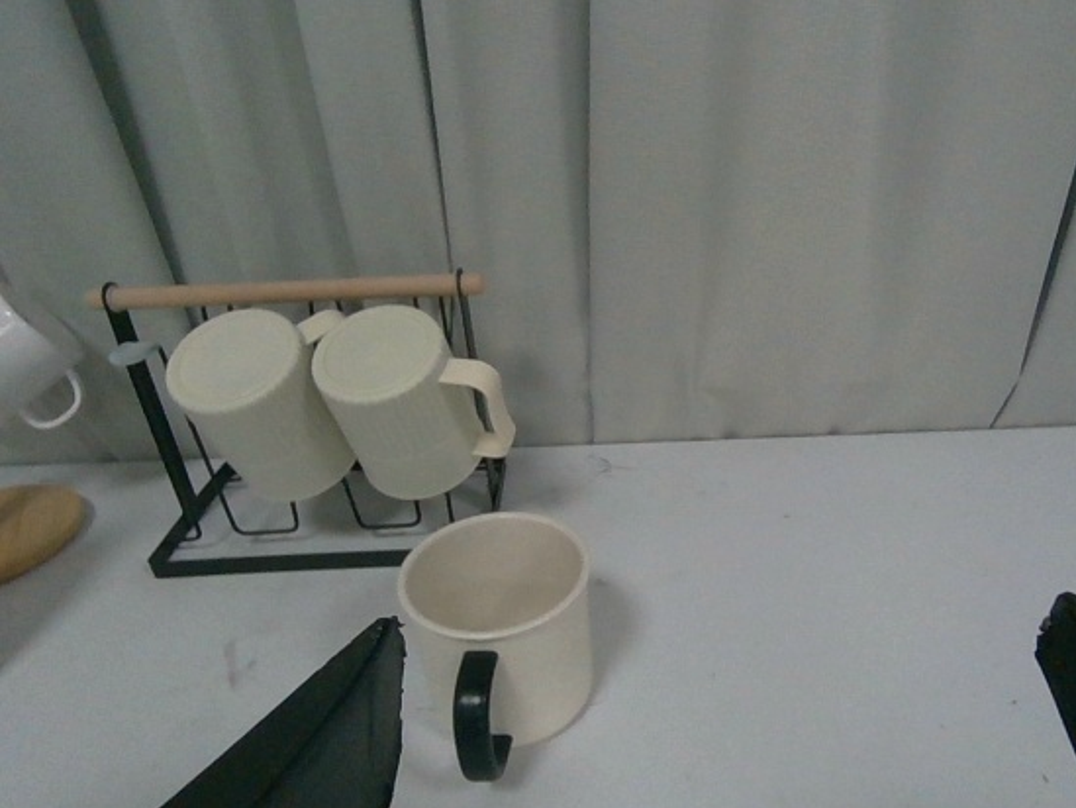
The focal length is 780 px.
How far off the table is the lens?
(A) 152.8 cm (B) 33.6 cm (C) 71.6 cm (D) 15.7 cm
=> B
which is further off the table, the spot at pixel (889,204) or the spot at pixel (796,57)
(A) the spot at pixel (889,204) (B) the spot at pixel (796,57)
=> B
